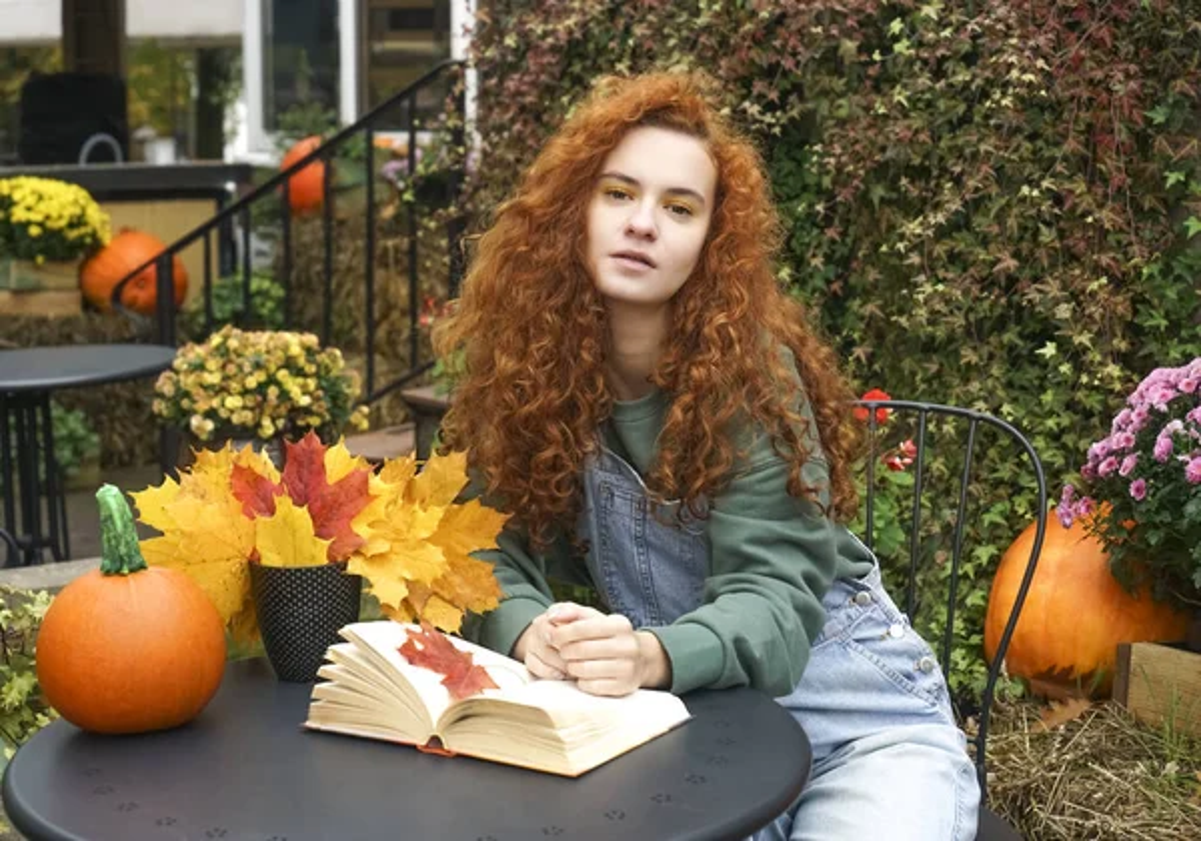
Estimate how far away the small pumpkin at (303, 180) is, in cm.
803.1
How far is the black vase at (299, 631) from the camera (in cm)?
189.6
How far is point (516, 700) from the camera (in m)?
1.709
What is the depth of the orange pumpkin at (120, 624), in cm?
175.4
